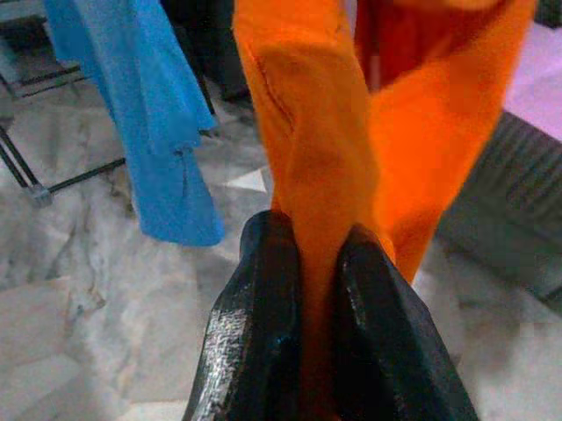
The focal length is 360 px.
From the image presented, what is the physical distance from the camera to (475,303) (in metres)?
0.860

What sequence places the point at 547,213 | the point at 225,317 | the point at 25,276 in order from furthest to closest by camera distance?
the point at 25,276, the point at 547,213, the point at 225,317

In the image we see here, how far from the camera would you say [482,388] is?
739 millimetres

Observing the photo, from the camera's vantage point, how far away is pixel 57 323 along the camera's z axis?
2.731 feet

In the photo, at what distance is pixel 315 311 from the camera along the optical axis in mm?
67

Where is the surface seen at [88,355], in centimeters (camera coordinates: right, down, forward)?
(-43.2, 32.5, 78.3)

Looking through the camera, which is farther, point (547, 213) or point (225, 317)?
point (547, 213)

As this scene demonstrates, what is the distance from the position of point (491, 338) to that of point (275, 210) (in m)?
0.921

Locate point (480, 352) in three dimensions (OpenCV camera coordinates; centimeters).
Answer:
(44.6, 32.1, 79.0)

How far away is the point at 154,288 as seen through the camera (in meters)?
0.882

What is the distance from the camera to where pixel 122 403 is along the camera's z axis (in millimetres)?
718

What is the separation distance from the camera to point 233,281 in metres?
0.066

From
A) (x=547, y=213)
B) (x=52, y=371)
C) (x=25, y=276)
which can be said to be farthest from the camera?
(x=25, y=276)

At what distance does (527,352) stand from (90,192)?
1.257m

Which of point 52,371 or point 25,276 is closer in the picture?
point 52,371

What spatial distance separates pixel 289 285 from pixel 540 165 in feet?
2.265

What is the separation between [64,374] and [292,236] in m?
0.907

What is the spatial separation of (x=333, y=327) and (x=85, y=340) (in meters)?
0.912

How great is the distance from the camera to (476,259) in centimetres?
90.2

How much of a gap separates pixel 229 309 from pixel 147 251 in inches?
38.01

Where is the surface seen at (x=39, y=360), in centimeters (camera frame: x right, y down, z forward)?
(-53.9, 33.4, 78.3)

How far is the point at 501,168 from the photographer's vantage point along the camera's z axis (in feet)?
2.146
